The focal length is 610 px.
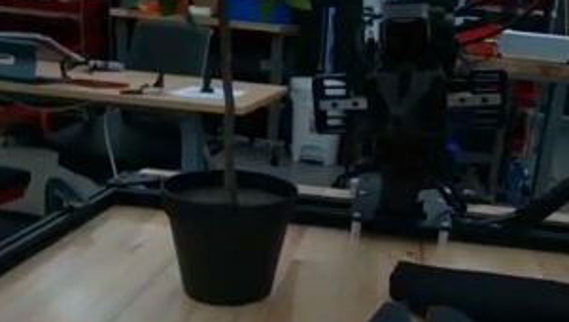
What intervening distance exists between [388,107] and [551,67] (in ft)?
6.273

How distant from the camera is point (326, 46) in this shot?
513.8 centimetres

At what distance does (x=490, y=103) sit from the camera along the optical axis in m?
0.584

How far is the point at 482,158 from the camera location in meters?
3.217

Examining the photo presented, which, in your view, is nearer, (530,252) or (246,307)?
(246,307)

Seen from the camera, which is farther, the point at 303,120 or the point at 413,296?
the point at 303,120

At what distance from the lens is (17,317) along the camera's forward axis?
0.511 meters

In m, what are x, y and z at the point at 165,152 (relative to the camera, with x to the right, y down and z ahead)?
(-0.531, -0.031, 2.919)

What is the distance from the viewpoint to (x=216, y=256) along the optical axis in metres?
0.530

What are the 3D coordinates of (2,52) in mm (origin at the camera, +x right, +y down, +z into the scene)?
(-1002, -382, 2412)

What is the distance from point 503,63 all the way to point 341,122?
1.951 meters

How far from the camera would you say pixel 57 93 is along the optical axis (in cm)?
233.1

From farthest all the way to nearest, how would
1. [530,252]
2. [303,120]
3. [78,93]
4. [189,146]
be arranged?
1. [303,120]
2. [189,146]
3. [78,93]
4. [530,252]

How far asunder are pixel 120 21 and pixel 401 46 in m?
4.699

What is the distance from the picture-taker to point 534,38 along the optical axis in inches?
92.12

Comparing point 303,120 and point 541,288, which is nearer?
point 541,288

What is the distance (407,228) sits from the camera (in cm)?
73.5

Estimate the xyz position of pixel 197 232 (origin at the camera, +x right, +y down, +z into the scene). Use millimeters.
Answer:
(-71, 60, 523)

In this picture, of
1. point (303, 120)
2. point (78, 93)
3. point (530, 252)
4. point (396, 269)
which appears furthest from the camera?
point (303, 120)

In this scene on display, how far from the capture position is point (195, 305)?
544mm

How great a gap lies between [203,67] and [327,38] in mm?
2296

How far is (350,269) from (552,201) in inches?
11.11

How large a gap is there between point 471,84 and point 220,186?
0.868 ft
